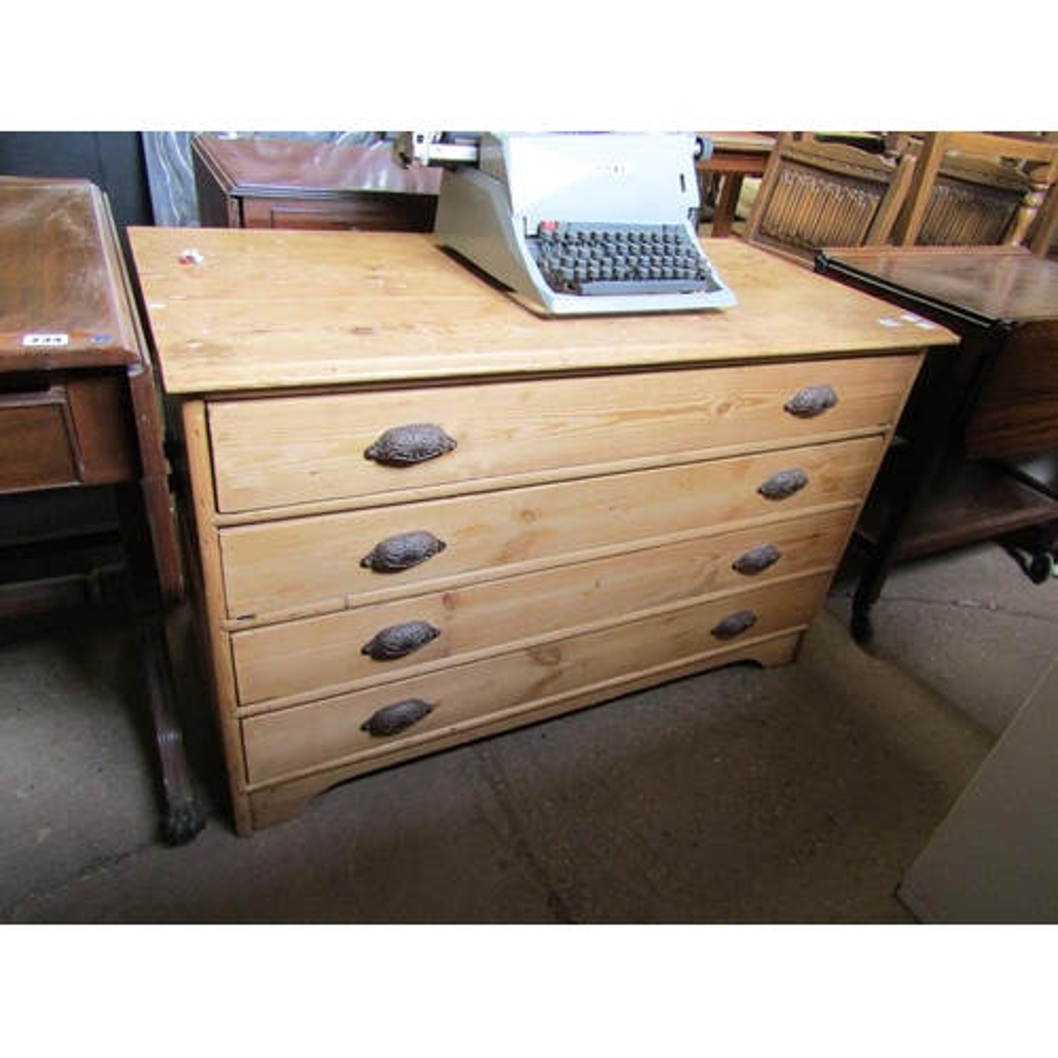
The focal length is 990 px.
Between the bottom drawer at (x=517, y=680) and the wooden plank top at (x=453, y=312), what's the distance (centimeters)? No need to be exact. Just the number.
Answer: 59
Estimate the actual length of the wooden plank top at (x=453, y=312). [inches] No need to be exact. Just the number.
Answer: 41
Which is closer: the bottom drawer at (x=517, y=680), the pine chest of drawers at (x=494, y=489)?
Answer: pine chest of drawers
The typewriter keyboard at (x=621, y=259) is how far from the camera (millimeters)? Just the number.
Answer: 1357
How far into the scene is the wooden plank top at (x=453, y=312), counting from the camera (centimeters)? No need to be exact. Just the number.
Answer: 129
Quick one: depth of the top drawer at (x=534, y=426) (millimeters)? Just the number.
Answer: 1277
